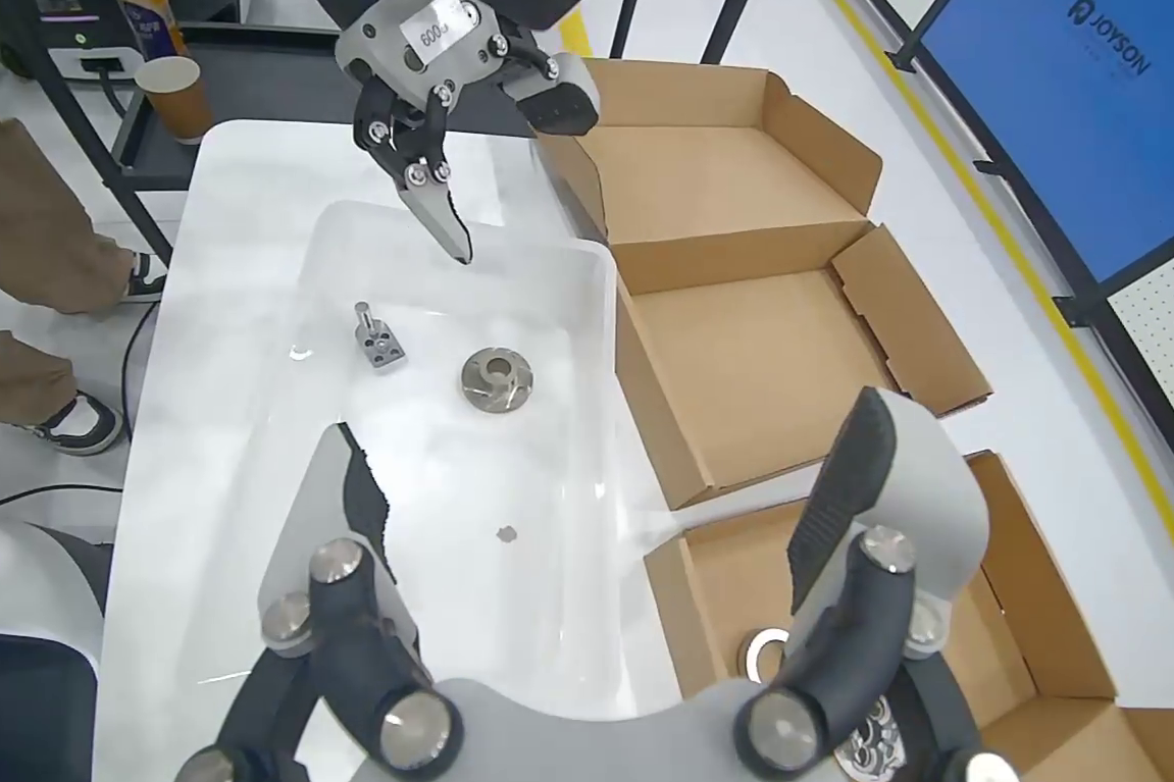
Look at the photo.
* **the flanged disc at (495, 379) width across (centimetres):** 5.3
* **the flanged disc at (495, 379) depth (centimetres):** 37.3
